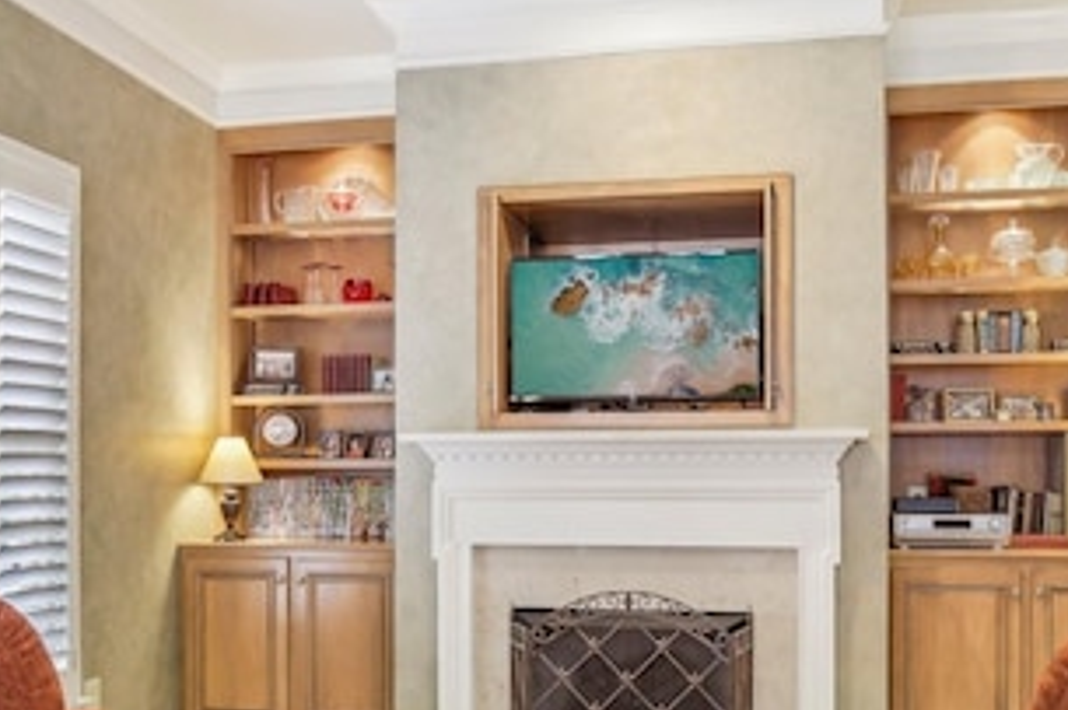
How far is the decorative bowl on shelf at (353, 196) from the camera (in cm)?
497.7
